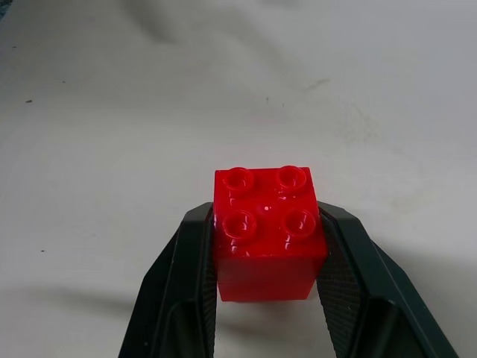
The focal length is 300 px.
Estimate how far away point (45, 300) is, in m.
0.102
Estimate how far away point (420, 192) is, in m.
0.122
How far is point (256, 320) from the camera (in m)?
0.093
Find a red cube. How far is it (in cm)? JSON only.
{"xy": [267, 232], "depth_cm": 7.7}
